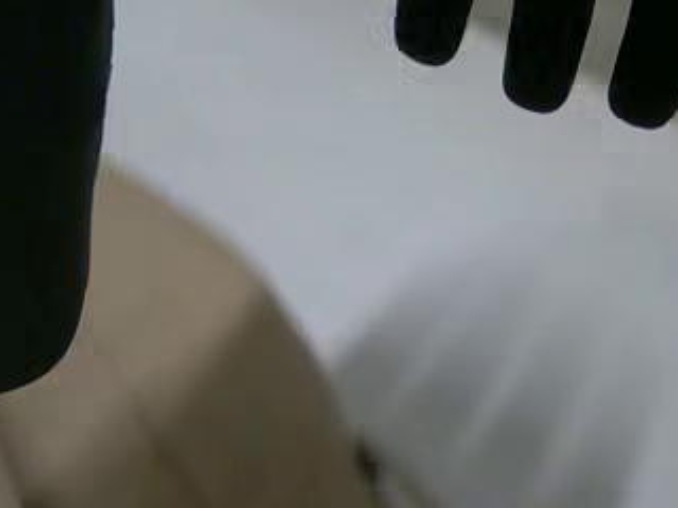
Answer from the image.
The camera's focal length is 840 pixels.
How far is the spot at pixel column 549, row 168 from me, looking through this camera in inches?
~16.5 inches
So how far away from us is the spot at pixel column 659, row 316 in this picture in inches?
~12.4 inches
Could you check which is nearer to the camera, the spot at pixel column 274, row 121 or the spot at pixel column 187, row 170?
The spot at pixel column 187, row 170
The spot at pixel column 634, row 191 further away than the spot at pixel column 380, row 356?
Yes
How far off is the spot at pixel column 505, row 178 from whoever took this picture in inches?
~15.5 inches
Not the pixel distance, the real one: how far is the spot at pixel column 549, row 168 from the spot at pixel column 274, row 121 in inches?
~5.5 inches
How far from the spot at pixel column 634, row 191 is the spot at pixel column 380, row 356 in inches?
~8.6 inches
